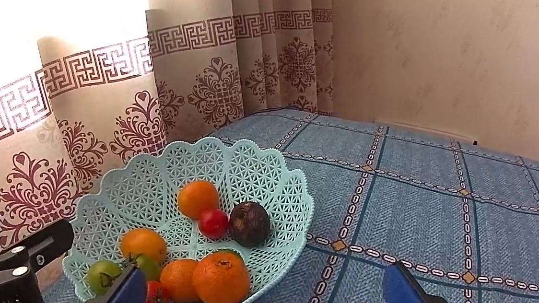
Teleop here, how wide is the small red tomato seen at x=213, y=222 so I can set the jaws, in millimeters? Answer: 28 millimeters
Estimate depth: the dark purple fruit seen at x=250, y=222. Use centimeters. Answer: 24 centimeters
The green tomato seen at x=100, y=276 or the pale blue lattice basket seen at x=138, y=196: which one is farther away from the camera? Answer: the pale blue lattice basket
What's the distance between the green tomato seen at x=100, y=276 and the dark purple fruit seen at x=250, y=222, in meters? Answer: 0.13 meters
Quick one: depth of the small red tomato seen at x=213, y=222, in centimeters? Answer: 26 centimeters
